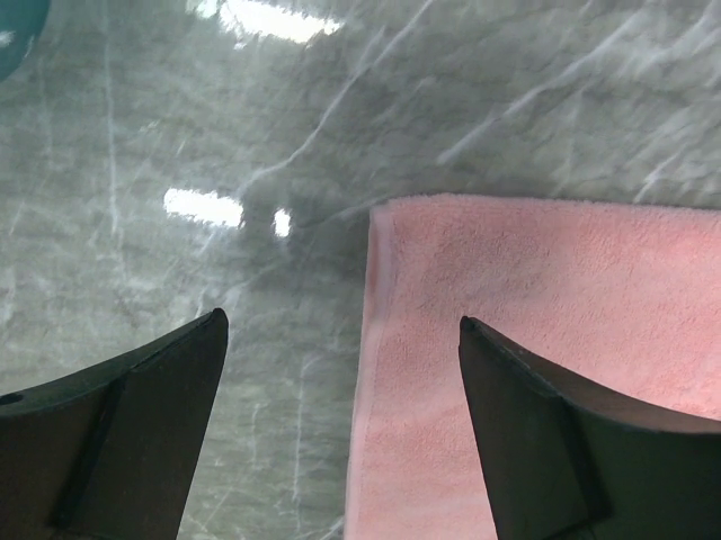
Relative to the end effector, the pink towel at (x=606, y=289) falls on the right.
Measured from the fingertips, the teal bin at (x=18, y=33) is 5.6 inches away.
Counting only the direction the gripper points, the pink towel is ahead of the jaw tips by 1.4 inches.
